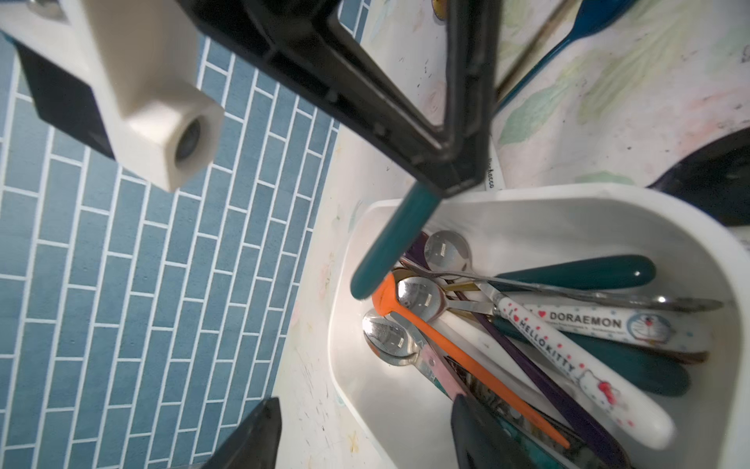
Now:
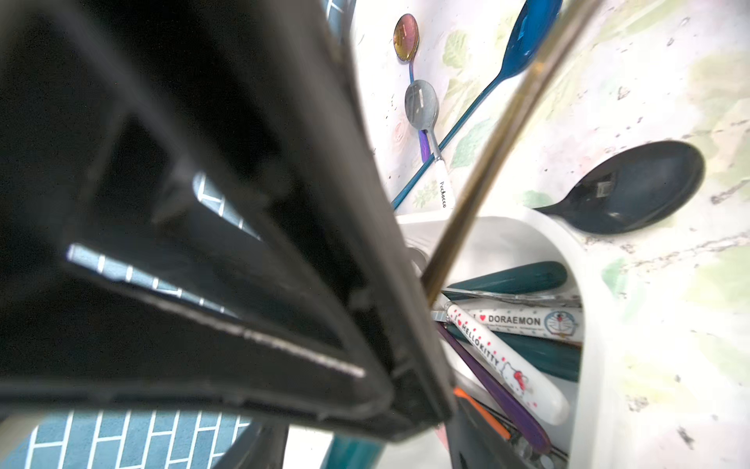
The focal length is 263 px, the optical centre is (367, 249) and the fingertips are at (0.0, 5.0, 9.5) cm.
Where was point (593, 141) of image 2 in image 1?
[700, 113]
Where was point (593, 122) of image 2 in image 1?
[702, 90]
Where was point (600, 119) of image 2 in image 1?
[713, 86]
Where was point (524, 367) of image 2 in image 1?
[613, 378]
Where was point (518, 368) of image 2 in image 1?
[604, 378]
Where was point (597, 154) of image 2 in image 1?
[706, 130]
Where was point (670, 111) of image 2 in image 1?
out of view
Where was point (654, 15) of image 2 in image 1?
out of view
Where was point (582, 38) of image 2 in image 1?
out of view
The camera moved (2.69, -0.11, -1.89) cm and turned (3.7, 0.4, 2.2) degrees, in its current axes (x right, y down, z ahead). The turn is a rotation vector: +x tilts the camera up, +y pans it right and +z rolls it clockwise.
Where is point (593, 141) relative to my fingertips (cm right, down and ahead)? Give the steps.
Same point in image 1: (700, 113)
Lens distortion: small
With the camera's turn undone = (700, 113) rotated by (-3.7, -0.4, -2.2) degrees = (680, 123)
Disparity in x = 680 - 593 = 87 px
Pixels from centre = 680 - 367 = 313 px
Depth = (focal length * move right - pixels from centre * move ahead) / disparity = (263 * 2.69 - 313 * (-1.89)) / 87 = (707.47 - (-591.57)) / 87 = 1299.04 / 87 = 14.9 cm
Right of the camera ≈ 12.8 cm
Down from the camera ≈ -5.8 cm
Offset = (right, down, depth) - fingertips = (12.8, -5.8, 14.9) - (0.0, 5.0, 9.5) = (12.8, -10.8, 5.4) cm
Between the fingers? no
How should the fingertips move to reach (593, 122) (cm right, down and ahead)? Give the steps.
Same point in image 1: (702, 90)
Lens distortion: small
With the camera's turn undone = (702, 90) rotated by (-3.7, -0.4, -2.2) degrees = (679, 102)
Disparity in x = 679 - 593 = 86 px
Pixels from centre = 679 - 367 = 312 px
Depth = (focal length * move right - pixels from centre * move ahead) / disparity = (263 * 2.69 - 312 * (-1.89)) / 86 = (707.47 - (-589.68)) / 86 = 1297.15 / 86 = 15.1 cm
Right of the camera ≈ 13.0 cm
Down from the camera ≈ -6.9 cm
Offset = (right, down, depth) - fingertips = (13.0, -6.9, 15.1) - (0.0, 5.0, 9.5) = (13.0, -11.9, 5.6) cm
Between the fingers? no
